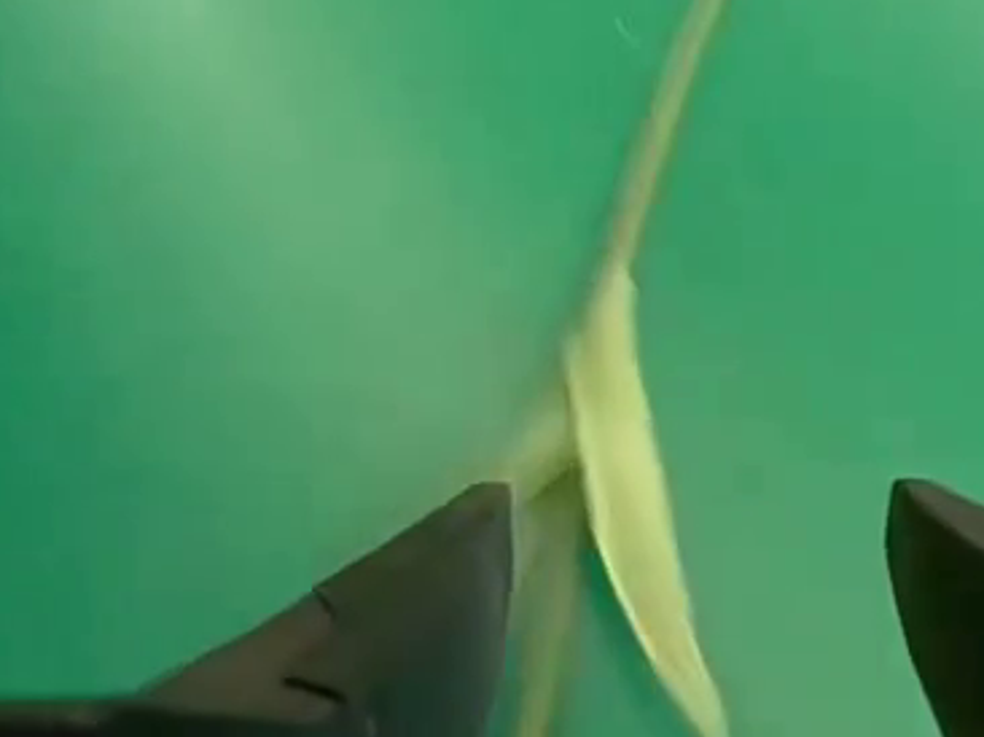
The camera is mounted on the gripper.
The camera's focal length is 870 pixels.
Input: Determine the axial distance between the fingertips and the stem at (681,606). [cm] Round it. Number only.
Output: 7
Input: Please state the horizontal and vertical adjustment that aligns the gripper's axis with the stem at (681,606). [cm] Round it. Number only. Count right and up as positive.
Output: (1, -6)
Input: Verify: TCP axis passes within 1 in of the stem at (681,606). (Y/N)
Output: N.
